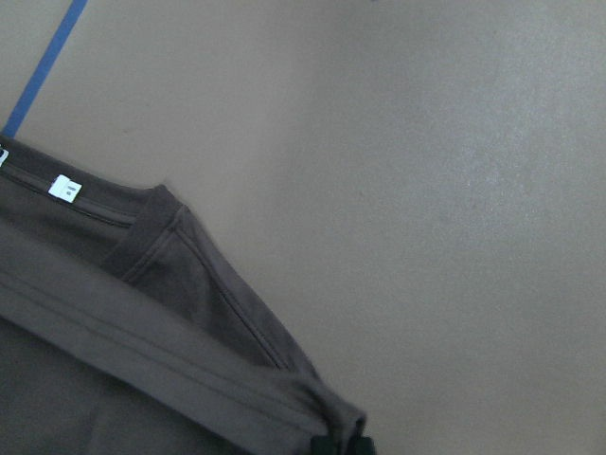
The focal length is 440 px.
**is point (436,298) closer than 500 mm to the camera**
yep

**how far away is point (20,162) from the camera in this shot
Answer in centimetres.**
27.3 cm, roughly.

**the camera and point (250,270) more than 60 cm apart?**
nope

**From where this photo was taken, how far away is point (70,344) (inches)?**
Looks like 8.3 in.

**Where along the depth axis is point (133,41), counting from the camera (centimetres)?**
The camera is 28.6 cm from point (133,41).

